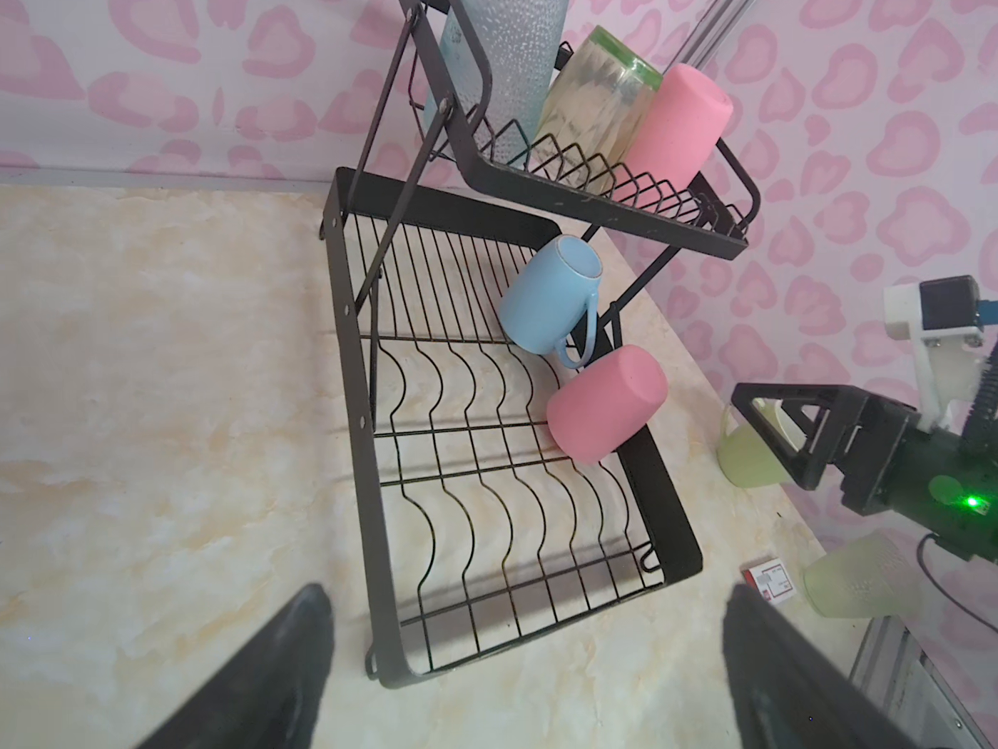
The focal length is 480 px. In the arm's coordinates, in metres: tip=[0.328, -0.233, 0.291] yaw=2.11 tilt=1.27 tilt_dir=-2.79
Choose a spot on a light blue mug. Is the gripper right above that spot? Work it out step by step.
Light blue mug: pixel (553, 292)
Going straight down, the gripper lands at: (275, 744)
Error right in the image ~ 0.131 m
Error up in the image ~ 0.327 m
Image right, in the arm's axes = (cos(yaw), sin(yaw)) = (cos(2.11), sin(2.11)) = (-0.513, 0.858)
Image up, in the arm's axes = (-sin(yaw), cos(yaw)) = (-0.858, -0.513)
Move = error right * image right + error up * image up = 0.131 * (-0.513, 0.858) + 0.327 * (-0.858, -0.513) = (-0.348, -0.055) m
New position = tip + move = (0.328, -0.233) + (-0.348, -0.055) = (-0.020, -0.288) m
Distance to move = sqrt((-0.348)**2 + (-0.055)**2) = 0.352 m
Lined up (within 0.02 m)? 0.352 >= 0.02, so no
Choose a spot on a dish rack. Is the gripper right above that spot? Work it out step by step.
Dish rack: pixel (515, 539)
Going straight down, the gripper lands at: (275, 744)
Error right in the image ~ 0.142 m
Error up in the image ~ 0.130 m
Image right, in the arm's axes = (cos(yaw), sin(yaw)) = (cos(2.11), sin(2.11)) = (-0.513, 0.858)
Image up, in the arm's axes = (-sin(yaw), cos(yaw)) = (-0.858, -0.513)
Move = error right * image right + error up * image up = 0.142 * (-0.513, 0.858) + 0.130 * (-0.858, -0.513) = (-0.184, 0.055) m
New position = tip + move = (0.328, -0.233) + (-0.184, 0.055) = (0.144, -0.178) m
Distance to move = sqrt((-0.184)**2 + 0.055**2) = 0.192 m
Lined up (within 0.02 m)? 0.192 >= 0.02, so no
